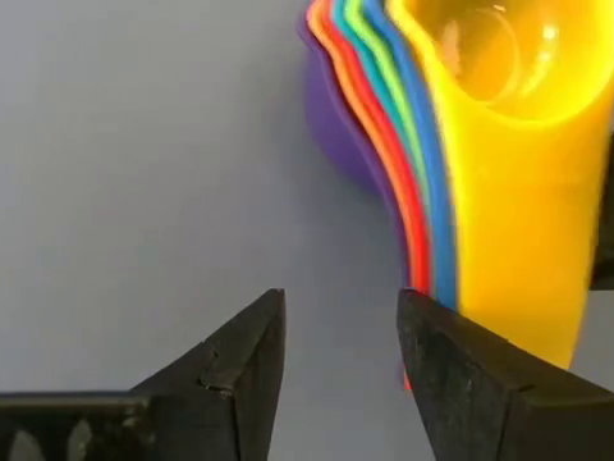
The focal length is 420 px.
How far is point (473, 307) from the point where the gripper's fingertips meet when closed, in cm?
3.2

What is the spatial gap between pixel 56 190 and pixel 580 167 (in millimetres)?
158

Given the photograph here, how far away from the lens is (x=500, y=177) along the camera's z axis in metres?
0.098

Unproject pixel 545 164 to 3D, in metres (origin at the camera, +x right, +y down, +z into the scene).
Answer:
(0.057, -0.016, 0.099)

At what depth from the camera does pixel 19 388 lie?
0.140m

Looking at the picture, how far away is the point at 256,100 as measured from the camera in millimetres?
155

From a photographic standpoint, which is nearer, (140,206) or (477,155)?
(477,155)

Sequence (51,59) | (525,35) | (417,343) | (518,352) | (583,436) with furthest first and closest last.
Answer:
(51,59)
(525,35)
(417,343)
(518,352)
(583,436)

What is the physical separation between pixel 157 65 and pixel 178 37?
0.042 feet

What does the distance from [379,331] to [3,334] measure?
0.135m

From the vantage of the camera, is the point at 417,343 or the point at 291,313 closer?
the point at 417,343

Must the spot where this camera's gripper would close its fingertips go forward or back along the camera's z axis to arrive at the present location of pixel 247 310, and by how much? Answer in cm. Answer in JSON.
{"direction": "back", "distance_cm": 1.9}

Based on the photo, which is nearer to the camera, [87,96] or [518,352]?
[518,352]

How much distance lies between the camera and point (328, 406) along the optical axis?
16.1 centimetres

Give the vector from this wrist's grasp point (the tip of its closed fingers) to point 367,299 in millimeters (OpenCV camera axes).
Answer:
(14, 7, 54)

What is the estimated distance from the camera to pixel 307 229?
0.521 feet

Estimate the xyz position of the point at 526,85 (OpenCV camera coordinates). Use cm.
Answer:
(6.3, -4.2, 11.9)

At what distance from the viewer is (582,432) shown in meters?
0.045

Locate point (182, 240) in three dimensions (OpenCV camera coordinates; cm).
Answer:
(-4.5, 0.4, 15.0)

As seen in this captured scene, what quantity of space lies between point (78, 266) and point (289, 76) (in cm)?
10.3

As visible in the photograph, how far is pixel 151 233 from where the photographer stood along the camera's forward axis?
14.8cm

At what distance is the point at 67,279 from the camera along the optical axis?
0.468 feet

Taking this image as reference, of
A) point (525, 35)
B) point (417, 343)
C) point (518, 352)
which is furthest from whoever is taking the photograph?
point (525, 35)

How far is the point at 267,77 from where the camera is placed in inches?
6.13

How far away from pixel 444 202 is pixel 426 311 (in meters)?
0.028

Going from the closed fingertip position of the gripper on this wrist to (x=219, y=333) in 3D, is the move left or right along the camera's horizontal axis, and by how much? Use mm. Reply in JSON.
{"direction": "left", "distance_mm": 26}

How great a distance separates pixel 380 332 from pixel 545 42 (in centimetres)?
11.2
